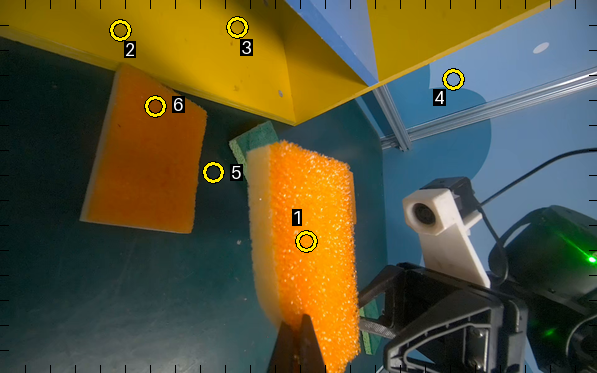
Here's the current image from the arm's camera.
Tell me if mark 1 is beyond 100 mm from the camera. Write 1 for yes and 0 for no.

0

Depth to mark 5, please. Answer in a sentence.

In camera coordinates, mark 5 has a depth of 229 mm.

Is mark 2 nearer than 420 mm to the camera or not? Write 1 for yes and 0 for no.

1

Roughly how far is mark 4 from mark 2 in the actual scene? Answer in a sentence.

distance from mark 4 to mark 2 is roughly 743 mm

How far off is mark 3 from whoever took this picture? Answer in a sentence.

Relative to the camera, mark 3 sits at a depth of 264 mm.

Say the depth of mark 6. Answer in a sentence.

From the lens, mark 6 is about 171 mm away.

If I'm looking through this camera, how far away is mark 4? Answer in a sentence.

The camera is separated from mark 4 by 583 mm.

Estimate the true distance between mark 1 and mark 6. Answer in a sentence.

The real-world distance between mark 1 and mark 6 is approximately 172 mm.

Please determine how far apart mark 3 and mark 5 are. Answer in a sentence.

The straight-line distance between mark 3 and mark 5 is 182 mm.

